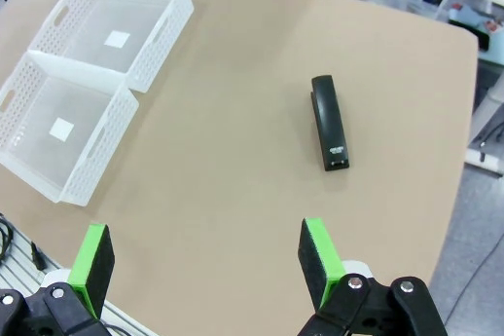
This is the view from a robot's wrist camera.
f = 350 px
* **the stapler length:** 12cm
